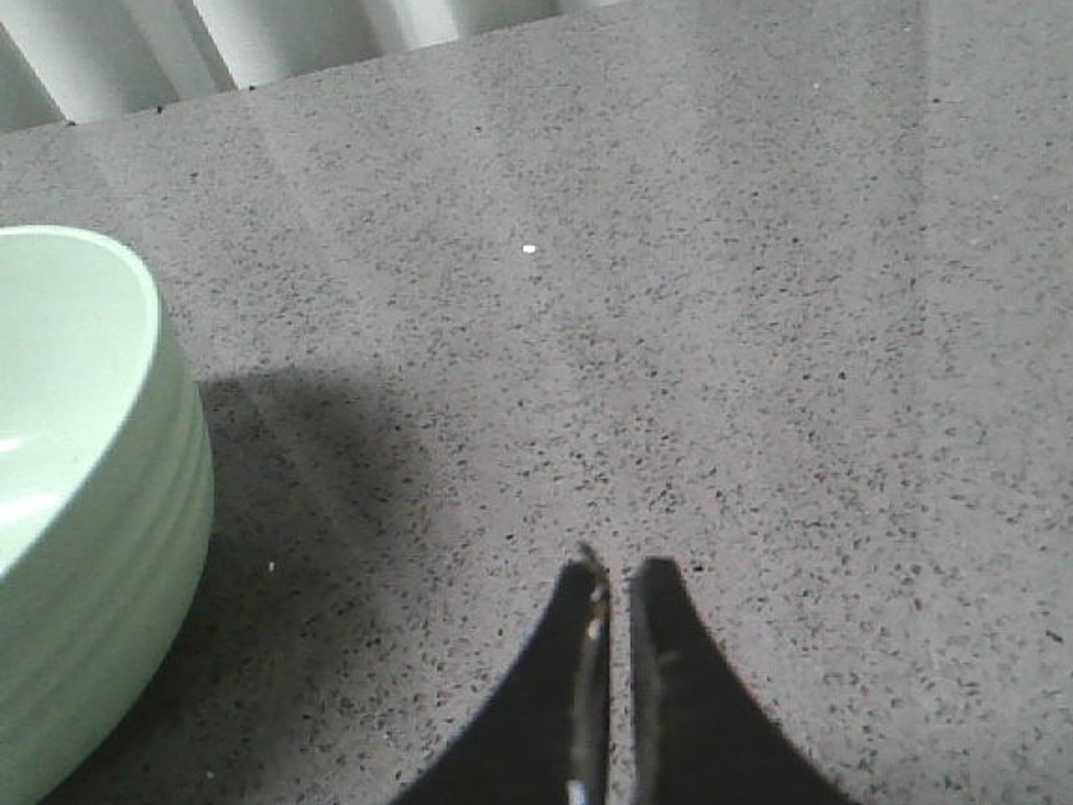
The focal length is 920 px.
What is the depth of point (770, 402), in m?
0.295
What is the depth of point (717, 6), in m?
0.532
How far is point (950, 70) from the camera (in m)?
0.422
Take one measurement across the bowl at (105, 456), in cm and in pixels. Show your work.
True size ~ 13.1 cm
Edge pixels: (105, 237), (105, 732)
Size in the image = 732 - 237 = 495 px
